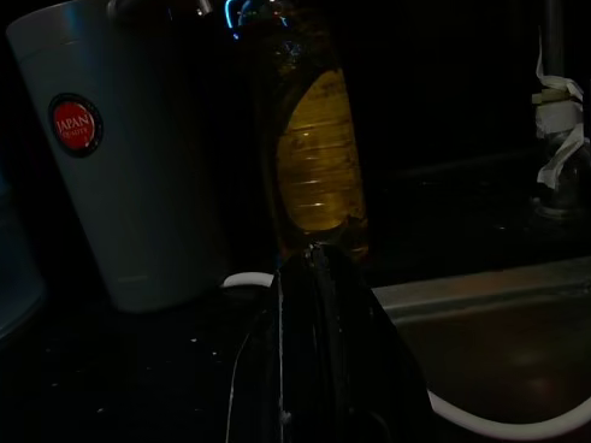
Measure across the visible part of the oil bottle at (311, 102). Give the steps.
Physical span ≈ 7.7 cm
Opposite edges: (257, 112), (347, 96)
Apparent span = √((347 - 257)² + (112 - 96)²) = 91 px
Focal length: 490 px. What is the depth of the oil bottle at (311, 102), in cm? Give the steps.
Depth = focal length × physical span / apparent span = 490 × 7.7 / 91 = 41.5 cm
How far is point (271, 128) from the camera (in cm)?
41.9
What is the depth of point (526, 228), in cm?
40.7
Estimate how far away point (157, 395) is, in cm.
28.9
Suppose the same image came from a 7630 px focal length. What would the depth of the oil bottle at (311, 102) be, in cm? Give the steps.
Depth = focal length × physical span / apparent span = 7630 × 7.7 / 91 = 645.6 cm
